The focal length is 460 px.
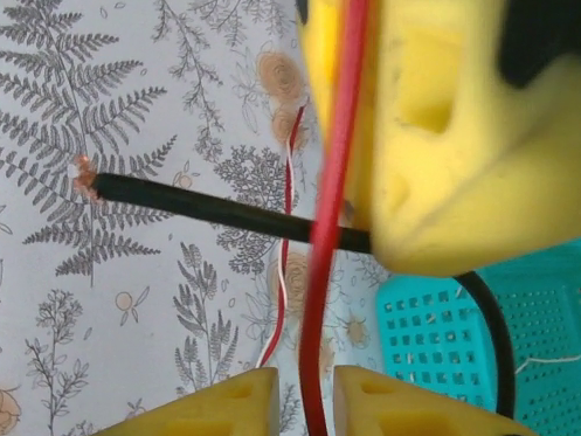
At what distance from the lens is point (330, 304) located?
0.961 feet

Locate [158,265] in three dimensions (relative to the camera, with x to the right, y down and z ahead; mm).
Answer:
(-68, 25, 235)

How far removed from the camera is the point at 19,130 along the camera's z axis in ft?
0.71

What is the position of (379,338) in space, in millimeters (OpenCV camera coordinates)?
(60, 81, 308)

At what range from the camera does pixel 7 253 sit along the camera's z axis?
199 millimetres

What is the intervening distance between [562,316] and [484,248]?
486mm

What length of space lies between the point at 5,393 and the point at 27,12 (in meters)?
0.18

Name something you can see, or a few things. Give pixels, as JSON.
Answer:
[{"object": "cables", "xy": [333, 167]}]

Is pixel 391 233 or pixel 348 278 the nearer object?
pixel 391 233

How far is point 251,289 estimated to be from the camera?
26.3 cm

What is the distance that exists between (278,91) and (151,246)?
0.15 meters

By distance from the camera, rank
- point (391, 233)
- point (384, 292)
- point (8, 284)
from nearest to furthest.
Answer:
point (391, 233) → point (8, 284) → point (384, 292)

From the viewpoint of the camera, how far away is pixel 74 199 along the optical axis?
8.70 inches

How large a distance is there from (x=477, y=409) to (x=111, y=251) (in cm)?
19.3

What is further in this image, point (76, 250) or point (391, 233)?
point (76, 250)

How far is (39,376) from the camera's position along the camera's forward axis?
0.19 metres

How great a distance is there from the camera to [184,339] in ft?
0.76

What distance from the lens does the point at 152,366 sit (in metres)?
0.22
